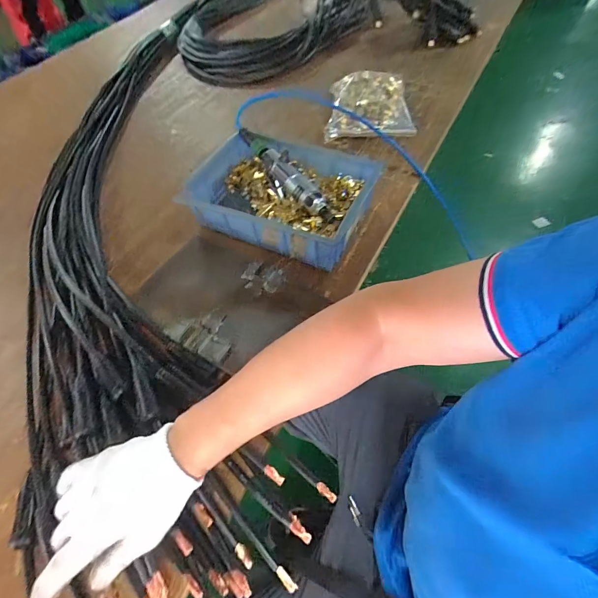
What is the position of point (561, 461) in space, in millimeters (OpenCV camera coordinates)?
(168, 104, 225)

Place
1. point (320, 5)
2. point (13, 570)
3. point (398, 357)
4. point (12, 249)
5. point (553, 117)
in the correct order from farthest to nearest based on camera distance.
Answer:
point (553, 117) → point (320, 5) → point (12, 249) → point (13, 570) → point (398, 357)

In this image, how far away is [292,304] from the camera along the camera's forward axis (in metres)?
0.530

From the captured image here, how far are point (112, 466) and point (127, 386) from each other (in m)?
0.103

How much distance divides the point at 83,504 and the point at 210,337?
232 millimetres

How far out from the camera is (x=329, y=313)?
355 mm

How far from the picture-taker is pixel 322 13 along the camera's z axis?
1119mm

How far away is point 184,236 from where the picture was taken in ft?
2.053

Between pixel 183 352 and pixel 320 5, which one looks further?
pixel 320 5

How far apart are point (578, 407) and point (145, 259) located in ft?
2.039

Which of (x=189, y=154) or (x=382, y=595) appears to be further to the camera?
(x=189, y=154)

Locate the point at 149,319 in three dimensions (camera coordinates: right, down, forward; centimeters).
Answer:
(-22.1, 3.1, 51.9)

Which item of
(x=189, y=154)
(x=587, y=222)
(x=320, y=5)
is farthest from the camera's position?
(x=320, y=5)

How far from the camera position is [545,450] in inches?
9.28

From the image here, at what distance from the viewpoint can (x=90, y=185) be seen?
71.3 centimetres

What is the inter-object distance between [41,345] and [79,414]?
149mm

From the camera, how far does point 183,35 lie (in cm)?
102.5

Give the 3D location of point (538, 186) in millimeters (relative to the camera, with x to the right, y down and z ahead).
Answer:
(1360, -642, 1995)

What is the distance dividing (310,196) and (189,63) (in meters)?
0.718

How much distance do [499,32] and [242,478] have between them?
138.8 cm

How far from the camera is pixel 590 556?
19.9 cm

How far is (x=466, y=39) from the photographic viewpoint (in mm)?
989

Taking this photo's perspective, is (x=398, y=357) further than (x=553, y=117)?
No
